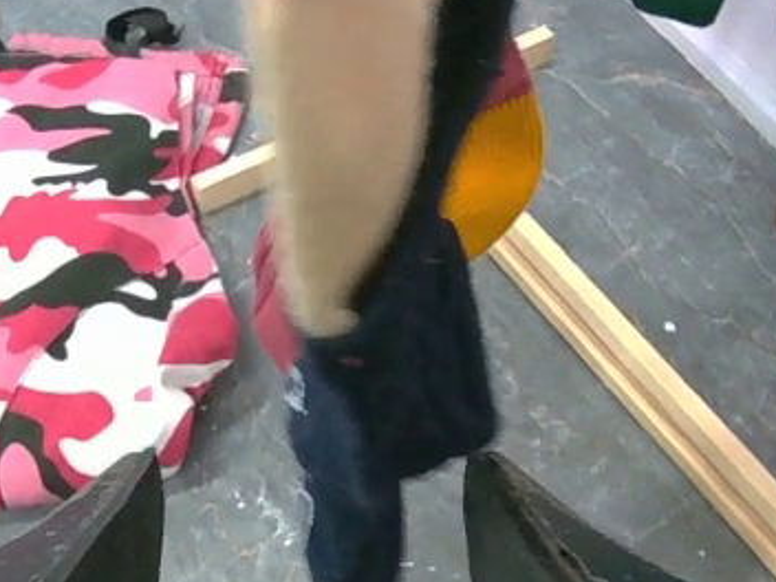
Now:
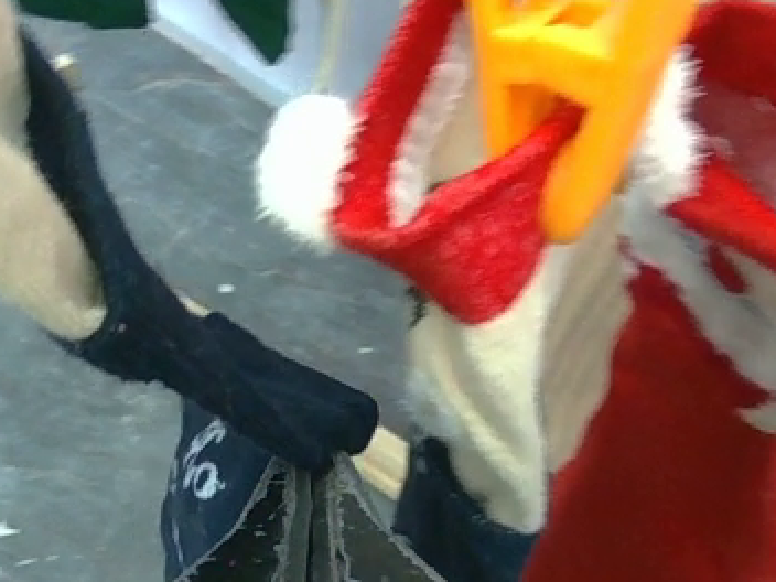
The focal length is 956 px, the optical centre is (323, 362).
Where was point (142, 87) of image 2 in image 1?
[615, 77]
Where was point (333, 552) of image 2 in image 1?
on the gripper
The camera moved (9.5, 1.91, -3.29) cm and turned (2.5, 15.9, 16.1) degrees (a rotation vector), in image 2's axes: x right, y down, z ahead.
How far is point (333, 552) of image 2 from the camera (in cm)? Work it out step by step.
Same point in image 1: it moves with the camera, so can't triangulate
Depth by eye ~ 10.1 cm
